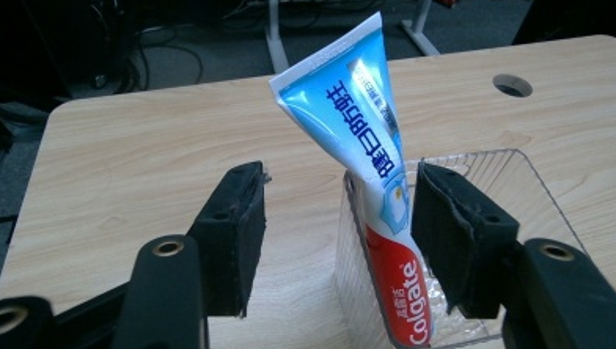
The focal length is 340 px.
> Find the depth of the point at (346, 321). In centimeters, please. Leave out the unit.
24.4
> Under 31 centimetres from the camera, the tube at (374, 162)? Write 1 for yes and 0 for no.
1
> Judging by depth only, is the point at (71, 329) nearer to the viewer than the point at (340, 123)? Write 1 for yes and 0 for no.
1
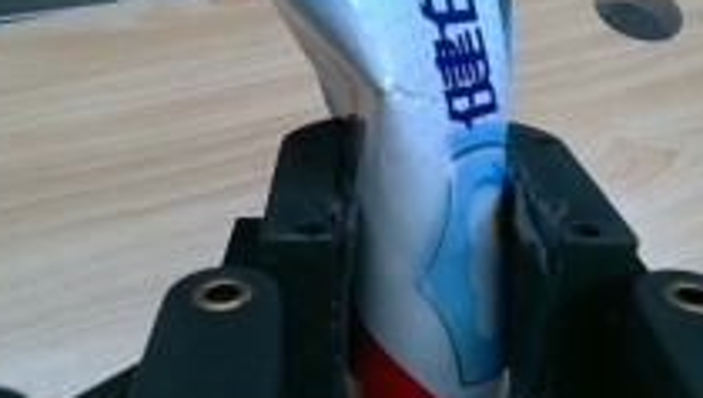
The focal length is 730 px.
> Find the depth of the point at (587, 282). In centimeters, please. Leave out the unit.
7.8
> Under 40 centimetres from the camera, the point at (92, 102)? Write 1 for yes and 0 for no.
1
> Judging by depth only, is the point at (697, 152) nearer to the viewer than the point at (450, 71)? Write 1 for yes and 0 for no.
0
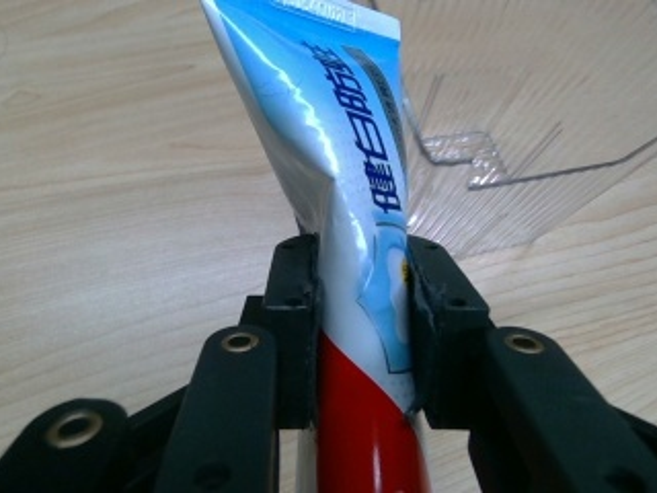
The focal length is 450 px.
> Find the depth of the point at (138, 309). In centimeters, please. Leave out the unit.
21.3
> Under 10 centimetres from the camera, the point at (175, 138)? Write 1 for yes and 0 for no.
0
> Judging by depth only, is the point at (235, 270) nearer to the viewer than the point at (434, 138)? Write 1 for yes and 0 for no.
1
